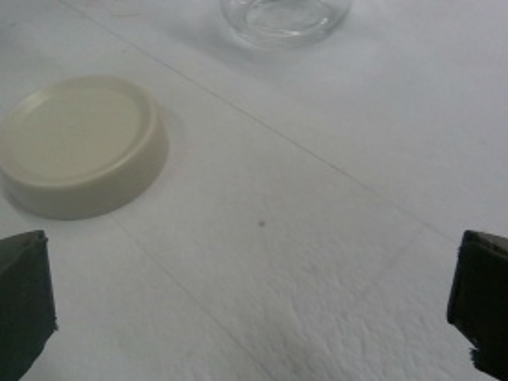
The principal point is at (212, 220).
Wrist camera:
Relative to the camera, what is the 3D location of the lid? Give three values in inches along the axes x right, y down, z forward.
(-2.5, -1.4, 7.4)
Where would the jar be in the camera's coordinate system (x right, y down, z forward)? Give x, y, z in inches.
(1.9, -5.4, 10.6)
